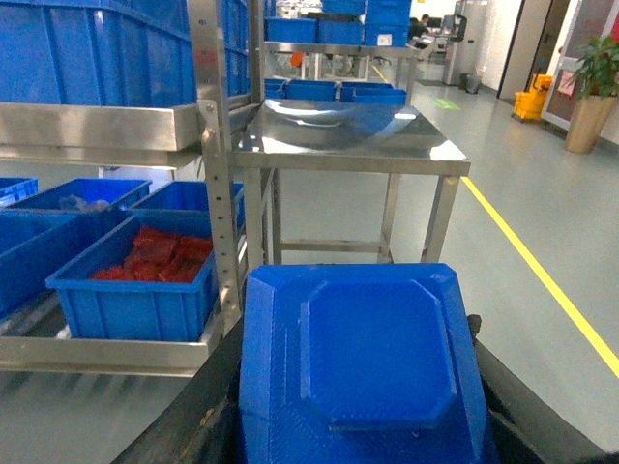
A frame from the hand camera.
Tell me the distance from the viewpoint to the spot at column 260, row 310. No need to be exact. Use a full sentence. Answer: The spot at column 260, row 310 has a depth from the camera of 71 millimeters.
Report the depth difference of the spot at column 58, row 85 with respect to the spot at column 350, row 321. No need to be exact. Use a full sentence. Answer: From the camera, the spot at column 58, row 85 is more distant than the spot at column 350, row 321 by 561 millimeters.
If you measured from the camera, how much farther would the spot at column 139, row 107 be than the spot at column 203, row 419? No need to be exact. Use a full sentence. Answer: How much farther the spot at column 139, row 107 is than the spot at column 203, row 419 from the camera: 646 millimeters.
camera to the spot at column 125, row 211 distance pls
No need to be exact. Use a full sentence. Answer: The spot at column 125, row 211 sits 1346 millimeters from the camera.
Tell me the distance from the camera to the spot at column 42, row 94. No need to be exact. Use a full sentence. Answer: The spot at column 42, row 94 appears at a camera distance of 643 millimeters.
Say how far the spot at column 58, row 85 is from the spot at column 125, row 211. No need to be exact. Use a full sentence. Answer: As the crow flies, the spot at column 58, row 85 to the spot at column 125, row 211 is 773 millimeters.
